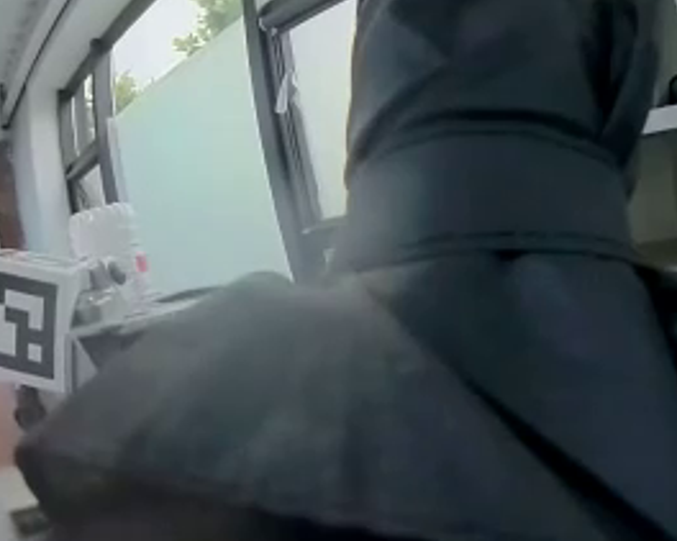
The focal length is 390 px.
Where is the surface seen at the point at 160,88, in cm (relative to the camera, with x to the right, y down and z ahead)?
(-96.1, -86.4, 193.6)

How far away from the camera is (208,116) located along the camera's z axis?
5.515ft

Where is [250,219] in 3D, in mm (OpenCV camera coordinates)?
(-357, -197, 1635)

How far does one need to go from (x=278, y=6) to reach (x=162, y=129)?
39.24 inches

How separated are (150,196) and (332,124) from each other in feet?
4.539

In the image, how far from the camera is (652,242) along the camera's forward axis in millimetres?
520

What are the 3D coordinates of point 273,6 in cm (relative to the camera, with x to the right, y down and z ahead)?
(-30.2, -91.8, 127.6)

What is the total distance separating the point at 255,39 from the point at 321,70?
325mm

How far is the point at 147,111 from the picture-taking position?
2.071m

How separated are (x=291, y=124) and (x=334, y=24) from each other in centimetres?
38.2

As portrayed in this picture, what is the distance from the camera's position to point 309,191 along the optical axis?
142.8 centimetres

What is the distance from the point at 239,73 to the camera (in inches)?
58.30

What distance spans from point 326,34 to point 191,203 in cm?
106.7

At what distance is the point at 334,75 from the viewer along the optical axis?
122.5cm

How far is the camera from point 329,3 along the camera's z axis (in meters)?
1.144

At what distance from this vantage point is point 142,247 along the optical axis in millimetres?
2438

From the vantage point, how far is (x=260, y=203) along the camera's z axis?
1.563 metres
